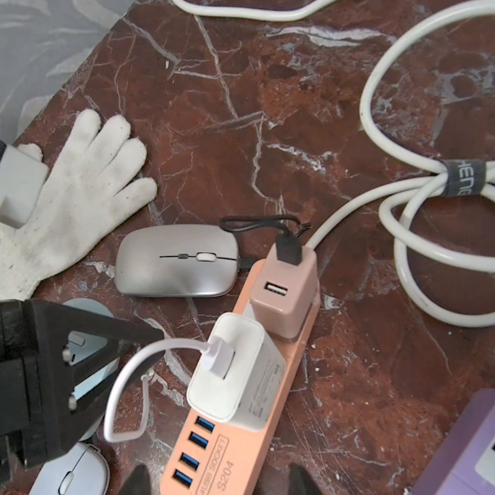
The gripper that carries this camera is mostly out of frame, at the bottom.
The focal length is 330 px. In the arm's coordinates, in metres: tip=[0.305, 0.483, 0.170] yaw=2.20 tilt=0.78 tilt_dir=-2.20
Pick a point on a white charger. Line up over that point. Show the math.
White charger: pixel (240, 370)
Spot straight below the gripper: (273, 432)
Gap right in the picture ≈ -0.005 m
Gap up in the picture ≈ 0.031 m
Picture right, in the arm's axes = (cos(yaw), sin(yaw)) = (cos(2.20), sin(2.20)) = (-0.589, 0.808)
Picture up, in the arm's axes = (-sin(yaw), cos(yaw)) = (-0.808, -0.589)
Move = gap right × picture right + gap up × picture up = -0.005 × (-0.589, 0.808) + 0.031 × (-0.808, -0.589) = (-0.022, -0.022) m
Target = tip + move = (0.305, 0.483) + (-0.022, -0.022) = (0.283, 0.461) m
Distance to move = √((-0.022)² + (-0.022)²) = 0.031 m
Already lined up (within 0.02 m)? 0.031 ≥ 0.02, so no
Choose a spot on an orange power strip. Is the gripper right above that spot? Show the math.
Orange power strip: pixel (230, 468)
Spot straight below the gripper: (273, 432)
Gap right in the picture ≈ -0.024 m
Gap up in the picture ≈ -0.018 m
Picture right, in the arm's axes = (cos(yaw), sin(yaw)) = (cos(2.20), sin(2.20)) = (-0.589, 0.808)
Picture up, in the arm's axes = (-sin(yaw), cos(yaw)) = (-0.808, -0.589)
Move = gap right × picture right + gap up × picture up = -0.024 × (-0.589, 0.808) + (-0.018) × (-0.808, -0.589) = (0.029, -0.009) m
Target = tip + move = (0.305, 0.483) + (0.029, -0.009) = (0.334, 0.474) m
Distance to move = √(0.029² + (-0.009)²) = 0.030 m
Lined up (within 0.02 m)? 0.030 ≥ 0.02, so no
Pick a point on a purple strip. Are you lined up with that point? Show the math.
Purple strip: pixel (492, 478)
Spot straight below the gripper: (273, 432)
Gap right in the picture ≈ 0.113 m
Gap up in the picture ≈ -0.018 m
Picture right, in the arm's axes = (cos(yaw), sin(yaw)) = (cos(2.20), sin(2.20)) = (-0.589, 0.808)
Picture up, in the arm's axes = (-sin(yaw), cos(yaw)) = (-0.808, -0.589)
Move = gap right × picture right + gap up × picture up = 0.113 × (-0.589, 0.808) + (-0.018) × (-0.808, -0.589) = (-0.052, 0.102) m
Target = tip + move = (0.305, 0.483) + (-0.052, 0.102) = (0.253, 0.585) m
Distance to move = √((-0.052)² + 0.102²) = 0.114 m
Lined up (within 0.02 m)? 0.114 ≥ 0.02, so no
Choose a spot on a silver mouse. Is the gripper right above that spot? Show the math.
Silver mouse: pixel (176, 260)
Spot straight below the gripper: (273, 432)
Gap right in the picture ≈ -0.073 m
Gap up in the picture ≈ 0.114 m
Picture right, in the arm's axes = (cos(yaw), sin(yaw)) = (cos(2.20), sin(2.20)) = (-0.589, 0.808)
Picture up, in the arm's axes = (-sin(yaw), cos(yaw)) = (-0.808, -0.589)
Move = gap right × picture right + gap up × picture up = -0.073 × (-0.589, 0.808) + 0.114 × (-0.808, -0.589) = (-0.049, -0.126) m
Target = tip + move = (0.305, 0.483) + (-0.049, -0.126) = (0.256, 0.357) m
Distance to move = √((-0.049)² + (-0.126)²) = 0.135 m
Lined up (within 0.02 m)? 0.135 ≥ 0.02, so no
